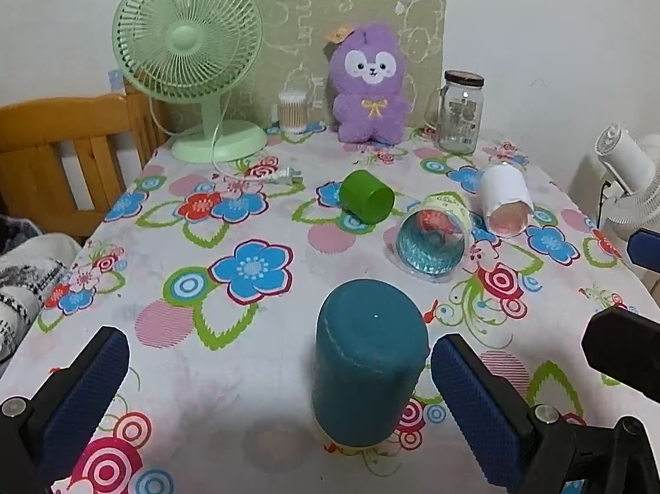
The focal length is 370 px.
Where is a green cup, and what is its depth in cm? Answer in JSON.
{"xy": [367, 199], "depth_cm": 39.2}
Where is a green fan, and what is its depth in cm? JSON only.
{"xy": [186, 28], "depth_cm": 42.0}
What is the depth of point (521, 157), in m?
0.572
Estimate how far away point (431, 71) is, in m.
0.630
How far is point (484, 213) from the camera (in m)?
0.383
